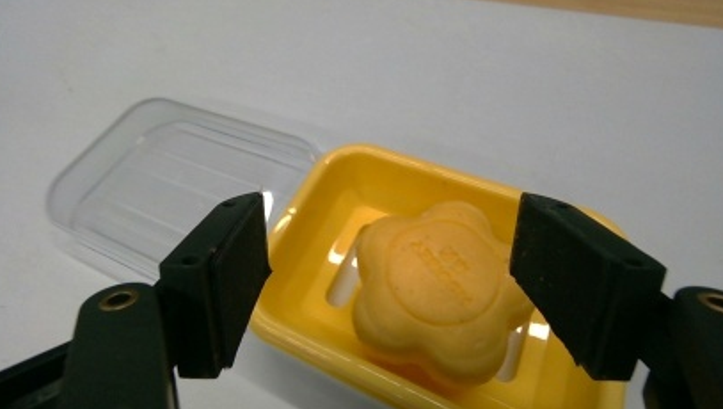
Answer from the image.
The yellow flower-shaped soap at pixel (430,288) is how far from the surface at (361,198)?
0.072 m.
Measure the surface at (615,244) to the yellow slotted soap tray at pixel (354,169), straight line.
0.117 m.
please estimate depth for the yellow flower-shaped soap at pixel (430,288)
0.123 m.
